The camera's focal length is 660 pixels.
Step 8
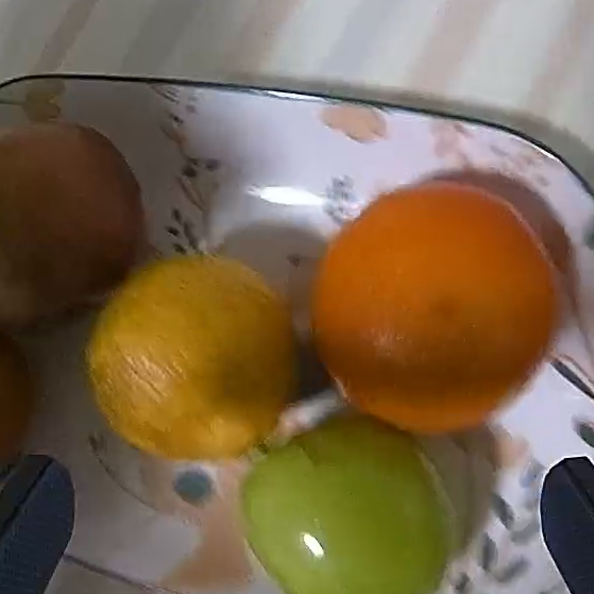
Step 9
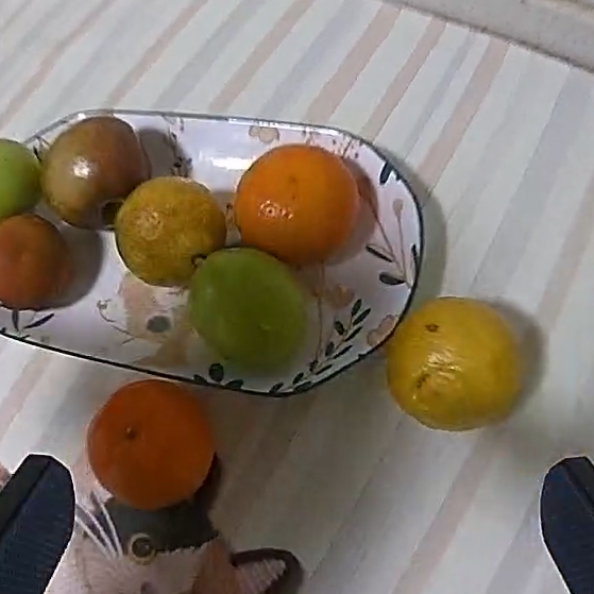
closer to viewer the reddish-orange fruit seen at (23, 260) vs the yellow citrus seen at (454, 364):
The yellow citrus
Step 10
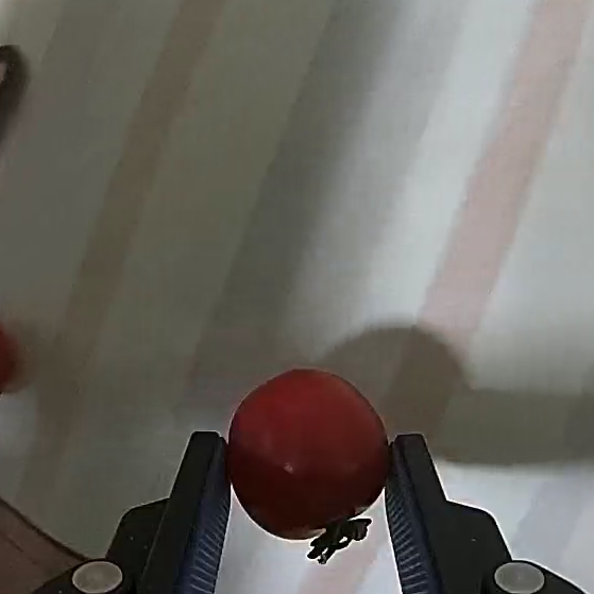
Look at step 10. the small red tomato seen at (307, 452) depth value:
11.2 centimetres
